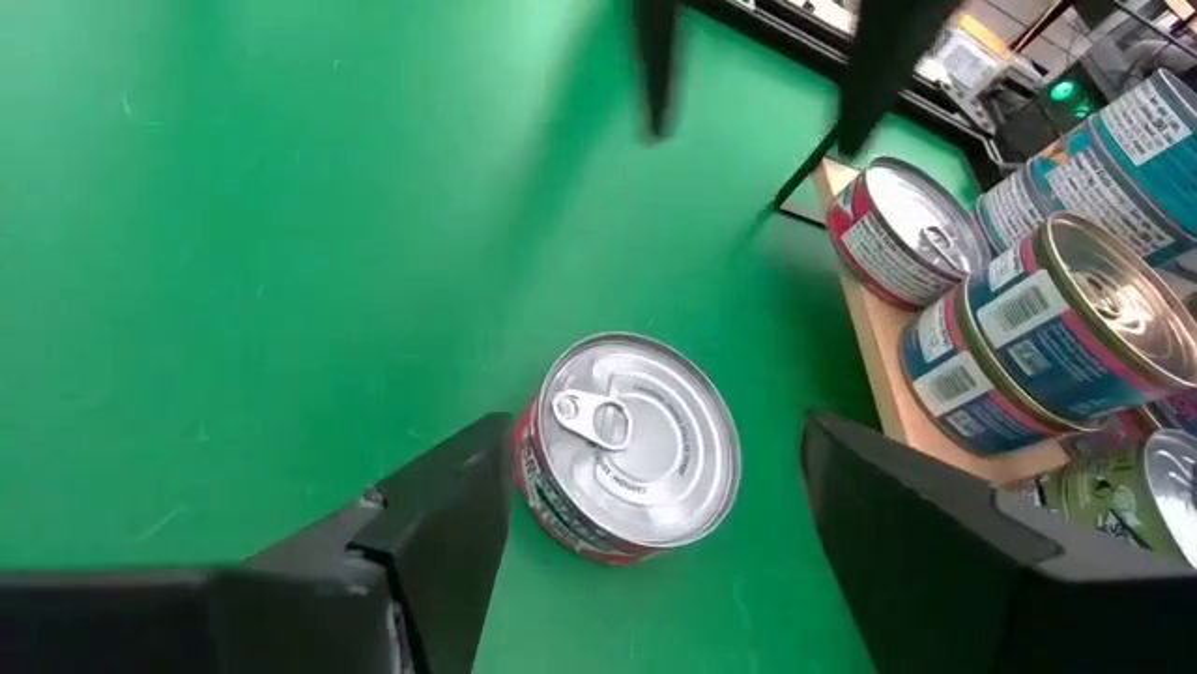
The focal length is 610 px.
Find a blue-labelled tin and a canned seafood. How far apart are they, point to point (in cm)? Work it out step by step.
Blue-labelled tin: at (1087, 326), depth ≈ 22.6 cm
Canned seafood: at (625, 433), depth ≈ 22.6 cm
Offset in the image plane ≈ 17.8 cm
Depth offset = 22.6 − 22.6 = 0.0 cm
Straight-line distance = √(offset in the image plane² + depth offset²) = √(17.8² + 0.0²) = 17.8 cm
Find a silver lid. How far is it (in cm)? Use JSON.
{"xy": [924, 214], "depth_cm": 33.2}
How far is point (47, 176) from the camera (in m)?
0.221
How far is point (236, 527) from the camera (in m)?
0.188
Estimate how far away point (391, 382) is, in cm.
23.5
